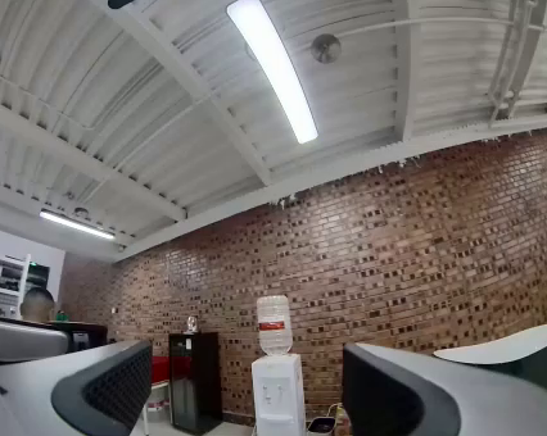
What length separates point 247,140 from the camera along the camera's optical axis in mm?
1980

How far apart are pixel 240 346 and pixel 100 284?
3723mm

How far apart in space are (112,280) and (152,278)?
1.430 m

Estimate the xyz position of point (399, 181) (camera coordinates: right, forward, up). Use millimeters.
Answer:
(1320, 1897, 406)

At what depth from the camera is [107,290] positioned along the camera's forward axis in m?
2.900

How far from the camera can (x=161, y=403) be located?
128.0cm

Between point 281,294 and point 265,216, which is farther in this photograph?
point 265,216

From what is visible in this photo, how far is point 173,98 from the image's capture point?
143.8 centimetres

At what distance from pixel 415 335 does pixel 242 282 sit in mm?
1756

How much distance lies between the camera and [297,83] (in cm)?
120.7

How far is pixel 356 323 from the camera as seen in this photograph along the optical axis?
1501 millimetres

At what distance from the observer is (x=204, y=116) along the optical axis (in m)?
1.687

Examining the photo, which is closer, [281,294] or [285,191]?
[281,294]

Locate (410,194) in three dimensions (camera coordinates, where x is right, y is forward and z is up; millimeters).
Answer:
(1380, 1807, 269)

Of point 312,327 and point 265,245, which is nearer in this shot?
point 312,327

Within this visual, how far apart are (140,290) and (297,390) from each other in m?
2.810

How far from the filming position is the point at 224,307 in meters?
1.975
